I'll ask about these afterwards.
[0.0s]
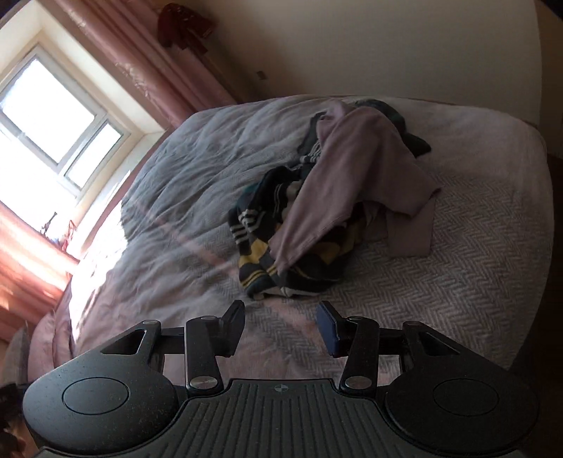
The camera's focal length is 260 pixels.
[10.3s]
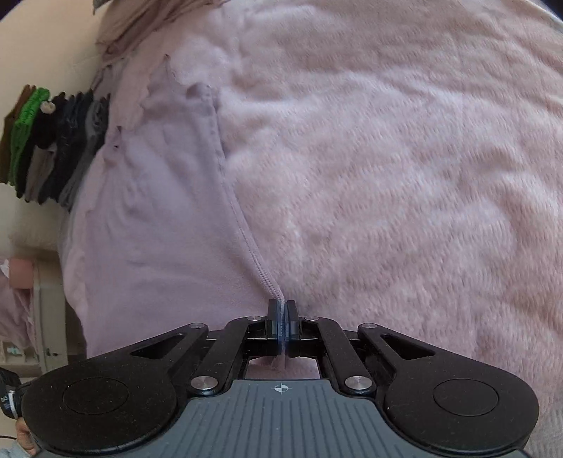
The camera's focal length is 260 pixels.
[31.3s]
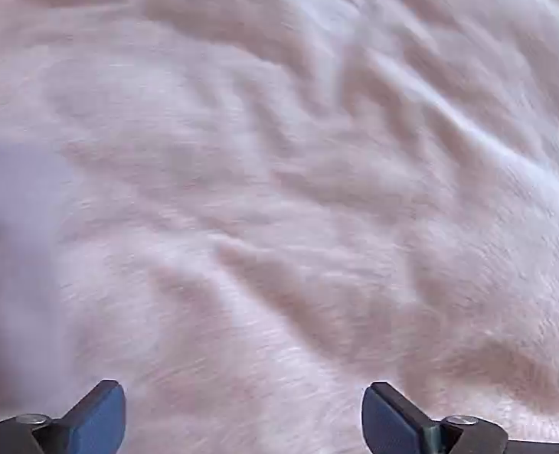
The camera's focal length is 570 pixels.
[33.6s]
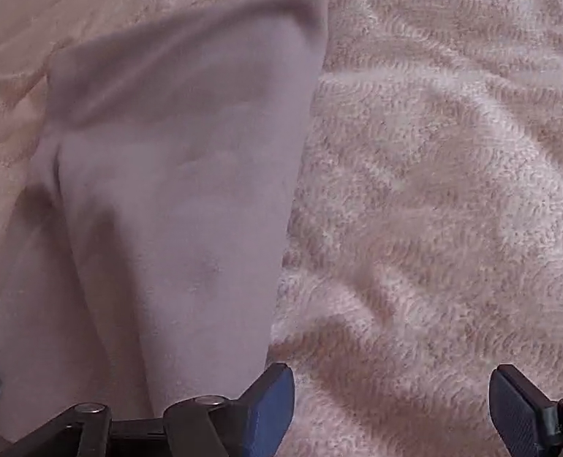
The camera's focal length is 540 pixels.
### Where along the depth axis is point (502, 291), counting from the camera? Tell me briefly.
Roughly 182 millimeters.

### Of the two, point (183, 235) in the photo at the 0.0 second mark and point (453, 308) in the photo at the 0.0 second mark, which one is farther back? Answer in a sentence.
Point (183, 235) in the photo at the 0.0 second mark lies farther out.

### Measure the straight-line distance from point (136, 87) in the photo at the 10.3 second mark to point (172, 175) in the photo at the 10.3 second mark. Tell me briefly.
Close to 365 millimeters.

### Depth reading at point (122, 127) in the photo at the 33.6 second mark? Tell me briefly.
Roughly 280 millimeters from the viewpoint.

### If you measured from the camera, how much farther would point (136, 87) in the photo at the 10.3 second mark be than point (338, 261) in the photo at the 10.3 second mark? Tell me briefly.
Around 288 millimeters, I think.

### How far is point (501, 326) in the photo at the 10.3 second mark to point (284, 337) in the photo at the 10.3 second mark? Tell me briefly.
117 millimeters or so.

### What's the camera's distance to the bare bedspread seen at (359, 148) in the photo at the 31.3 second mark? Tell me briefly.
Looks like 277 millimeters.

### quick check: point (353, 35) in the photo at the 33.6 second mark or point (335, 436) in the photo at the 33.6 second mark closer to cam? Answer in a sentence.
Point (335, 436) in the photo at the 33.6 second mark is in front.

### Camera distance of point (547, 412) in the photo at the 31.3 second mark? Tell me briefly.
Approximately 198 millimeters.

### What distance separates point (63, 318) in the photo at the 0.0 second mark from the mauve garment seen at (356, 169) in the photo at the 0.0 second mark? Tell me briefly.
Just about 1326 millimeters.

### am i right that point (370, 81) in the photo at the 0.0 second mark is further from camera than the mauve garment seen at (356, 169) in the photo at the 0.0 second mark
Yes.

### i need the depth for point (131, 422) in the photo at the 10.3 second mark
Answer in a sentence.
Its depth is about 39 millimeters.

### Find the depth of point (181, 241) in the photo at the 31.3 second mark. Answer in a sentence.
The depth is 239 millimeters.

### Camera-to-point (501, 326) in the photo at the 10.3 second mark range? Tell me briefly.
Close to 100 millimeters.

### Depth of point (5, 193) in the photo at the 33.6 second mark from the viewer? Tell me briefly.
Somewhere near 305 millimeters.

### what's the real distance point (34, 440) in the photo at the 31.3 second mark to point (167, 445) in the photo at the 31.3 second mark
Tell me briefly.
Around 113 millimeters.

